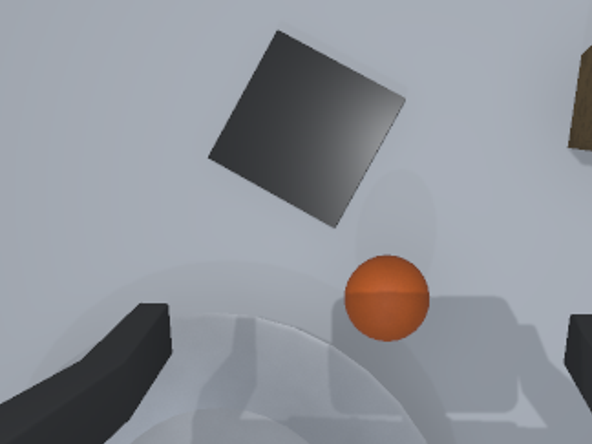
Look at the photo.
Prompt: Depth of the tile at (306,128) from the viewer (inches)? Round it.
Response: ~11 inches

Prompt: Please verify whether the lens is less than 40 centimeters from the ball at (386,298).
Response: yep

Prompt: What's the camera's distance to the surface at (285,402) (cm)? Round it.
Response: ~29 centimeters

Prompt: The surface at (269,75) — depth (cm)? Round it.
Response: ~29 centimeters

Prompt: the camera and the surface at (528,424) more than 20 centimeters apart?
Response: yep

